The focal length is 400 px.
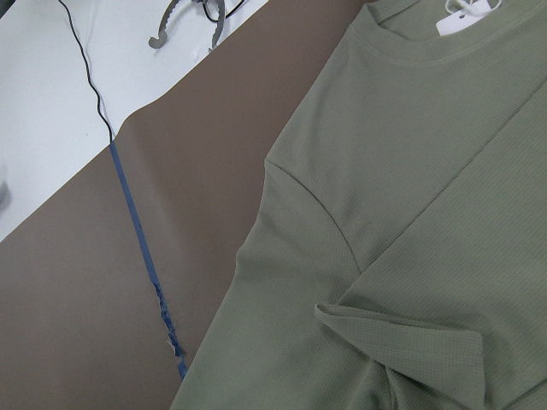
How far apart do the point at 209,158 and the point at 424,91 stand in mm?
220

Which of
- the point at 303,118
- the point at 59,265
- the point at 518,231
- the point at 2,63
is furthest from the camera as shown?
the point at 2,63

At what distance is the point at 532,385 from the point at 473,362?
3.5 centimetres

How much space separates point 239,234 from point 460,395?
0.222m

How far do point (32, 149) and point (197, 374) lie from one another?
637 millimetres

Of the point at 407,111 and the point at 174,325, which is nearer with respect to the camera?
the point at 407,111

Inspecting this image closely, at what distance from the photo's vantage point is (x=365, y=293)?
31.2 cm

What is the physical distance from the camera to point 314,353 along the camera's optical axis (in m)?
0.326

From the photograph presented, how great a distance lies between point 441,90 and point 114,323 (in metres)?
0.403

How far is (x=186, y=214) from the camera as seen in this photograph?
1.382 ft

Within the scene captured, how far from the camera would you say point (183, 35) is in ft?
2.101

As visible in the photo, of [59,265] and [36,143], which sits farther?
[36,143]

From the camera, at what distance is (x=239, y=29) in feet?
1.442

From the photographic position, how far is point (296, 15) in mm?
407

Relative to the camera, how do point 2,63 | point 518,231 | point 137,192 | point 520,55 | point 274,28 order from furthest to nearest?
point 2,63
point 137,192
point 274,28
point 520,55
point 518,231

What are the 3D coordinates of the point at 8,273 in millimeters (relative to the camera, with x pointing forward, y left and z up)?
(554, 373, -99)

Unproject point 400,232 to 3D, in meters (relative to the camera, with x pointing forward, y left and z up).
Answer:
(0.311, -0.099, -0.023)

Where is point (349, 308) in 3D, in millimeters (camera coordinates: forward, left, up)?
(307, -59, -82)

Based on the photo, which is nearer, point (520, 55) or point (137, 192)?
point (520, 55)

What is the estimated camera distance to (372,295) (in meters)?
0.309

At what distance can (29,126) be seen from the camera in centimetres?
80.7

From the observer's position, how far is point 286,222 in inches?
14.21

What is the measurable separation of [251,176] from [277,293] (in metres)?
0.117
